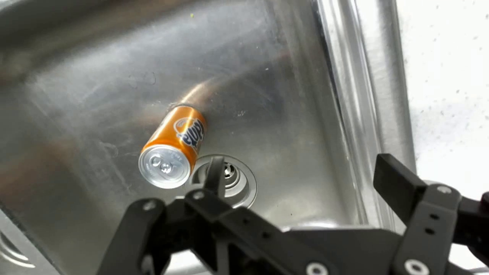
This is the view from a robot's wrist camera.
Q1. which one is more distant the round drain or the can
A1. The round drain

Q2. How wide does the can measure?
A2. 0.054m

